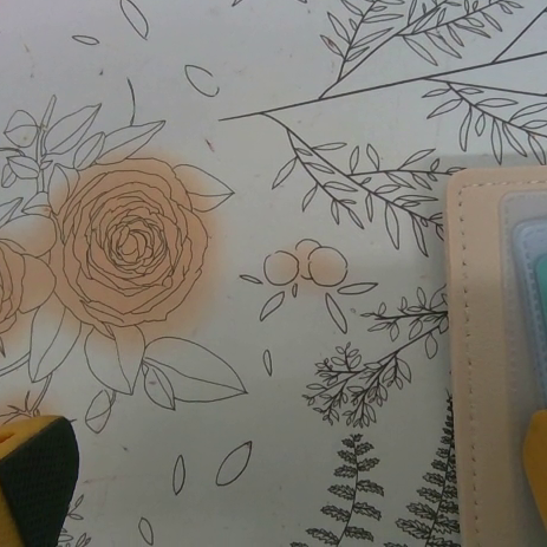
**Question:** how much distance between gripper fingers and the floral cloth located at (272, 122)
(Unit: millimetres)
**Answer:** It's 71 millimeters.

